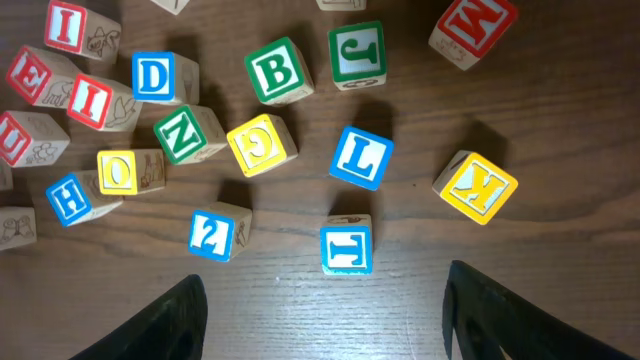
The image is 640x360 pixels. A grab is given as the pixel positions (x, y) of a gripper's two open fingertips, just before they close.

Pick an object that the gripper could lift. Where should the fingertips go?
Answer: [[324, 142], [402, 170]]

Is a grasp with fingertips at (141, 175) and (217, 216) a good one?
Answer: No

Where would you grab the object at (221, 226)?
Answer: [[188, 206], [269, 246]]

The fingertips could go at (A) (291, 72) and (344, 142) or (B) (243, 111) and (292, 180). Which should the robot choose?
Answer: B

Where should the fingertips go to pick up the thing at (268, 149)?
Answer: [[241, 115], [298, 173]]

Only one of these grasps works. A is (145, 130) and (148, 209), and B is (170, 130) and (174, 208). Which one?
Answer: A

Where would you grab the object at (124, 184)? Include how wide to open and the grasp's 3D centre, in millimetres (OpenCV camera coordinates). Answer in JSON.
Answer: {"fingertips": [[146, 136], [147, 203]], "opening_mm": 49, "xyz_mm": [-125, -6, 238]}

